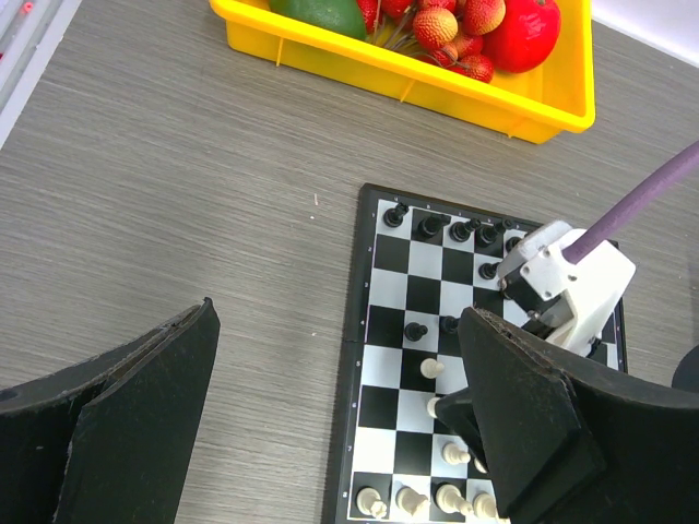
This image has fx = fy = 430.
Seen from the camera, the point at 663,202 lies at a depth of 19.5 in.
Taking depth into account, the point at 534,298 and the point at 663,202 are 16.7 in apart.
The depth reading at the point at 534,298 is 7.6 in.
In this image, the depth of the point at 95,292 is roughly 12.3 in.
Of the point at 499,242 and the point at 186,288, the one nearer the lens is the point at 186,288.
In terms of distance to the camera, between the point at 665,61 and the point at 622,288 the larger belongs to the point at 665,61.
